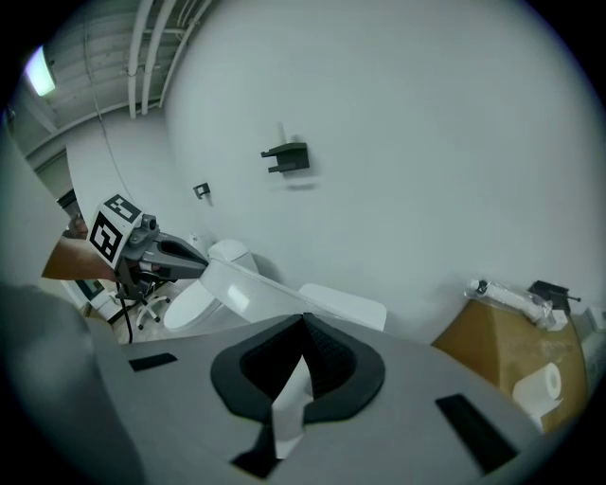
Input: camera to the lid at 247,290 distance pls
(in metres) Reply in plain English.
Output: The lid at 247,290 sits 0.144 metres from the camera.
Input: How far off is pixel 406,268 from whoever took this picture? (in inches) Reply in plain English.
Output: The camera is separated from pixel 406,268 by 19.6 inches.
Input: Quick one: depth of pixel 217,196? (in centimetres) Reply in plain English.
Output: In this image, the depth of pixel 217,196 is roughly 112.2 centimetres.
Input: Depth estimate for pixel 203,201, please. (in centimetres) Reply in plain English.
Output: From the lens, pixel 203,201 is about 139.0 centimetres away.
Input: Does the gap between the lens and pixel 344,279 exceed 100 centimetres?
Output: No
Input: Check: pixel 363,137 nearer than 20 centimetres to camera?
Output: No
